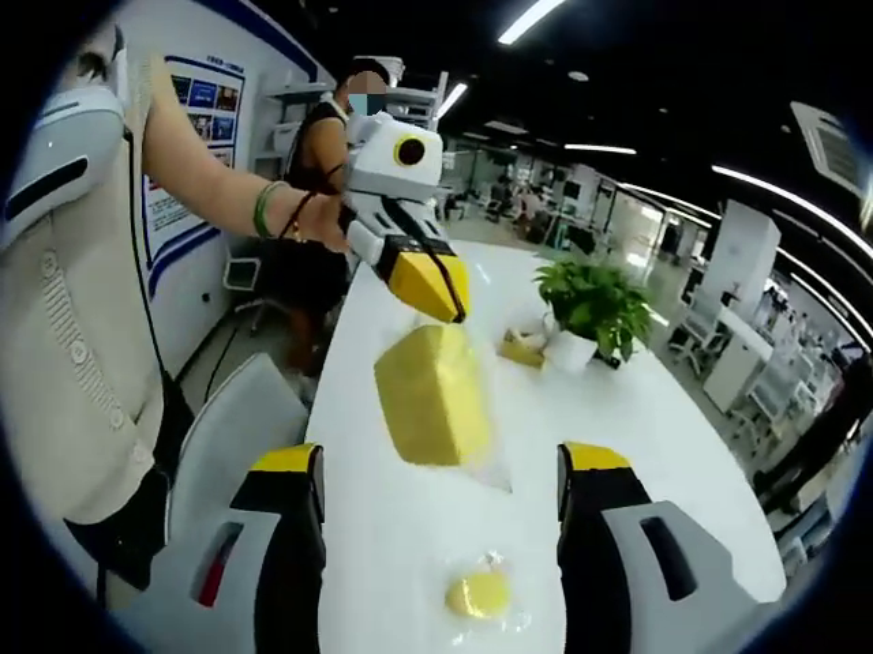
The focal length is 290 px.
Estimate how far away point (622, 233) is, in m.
4.913
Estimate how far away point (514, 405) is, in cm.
63.8
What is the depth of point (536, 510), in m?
0.407
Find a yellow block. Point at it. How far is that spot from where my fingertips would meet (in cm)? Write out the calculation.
Where the fingertips would meet: pixel (462, 439), depth ≈ 12.8 cm
Yellow block: pixel (431, 395), depth ≈ 16.7 cm
Ahead = object depth - fingertip depth = 16.7 - 12.8 = 3.9 cm
Right of the fingertips ≈ -1.5 cm
Down from the fingertips ≈ -1.2 cm
Distance = √(ahead² + right² + down²) = √(3.9² + (-1.5)² + (-1.2)²) = 4.3 cm
